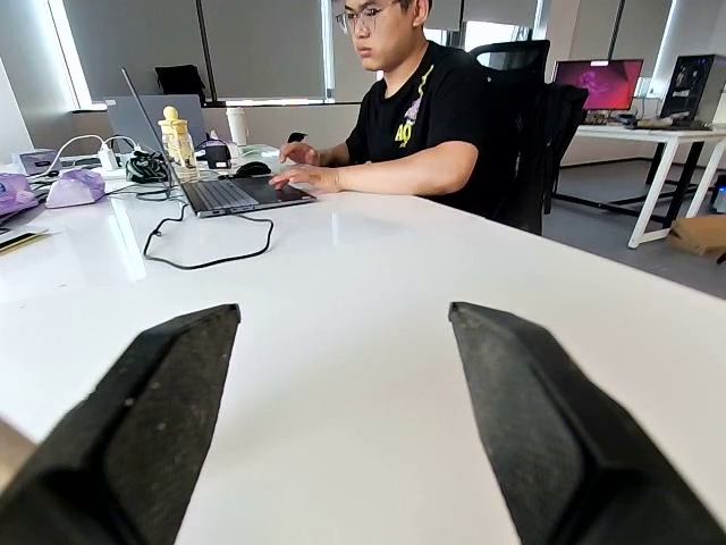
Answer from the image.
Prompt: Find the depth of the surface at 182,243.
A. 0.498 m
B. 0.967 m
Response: A.

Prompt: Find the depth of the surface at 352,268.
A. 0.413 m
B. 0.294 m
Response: A.

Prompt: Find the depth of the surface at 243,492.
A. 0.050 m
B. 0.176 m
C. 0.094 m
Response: B.

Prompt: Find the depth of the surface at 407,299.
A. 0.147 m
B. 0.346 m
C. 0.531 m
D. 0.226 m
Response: B.

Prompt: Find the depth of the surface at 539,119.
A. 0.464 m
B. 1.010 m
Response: B.

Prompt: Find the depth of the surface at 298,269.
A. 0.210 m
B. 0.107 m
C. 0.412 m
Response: C.

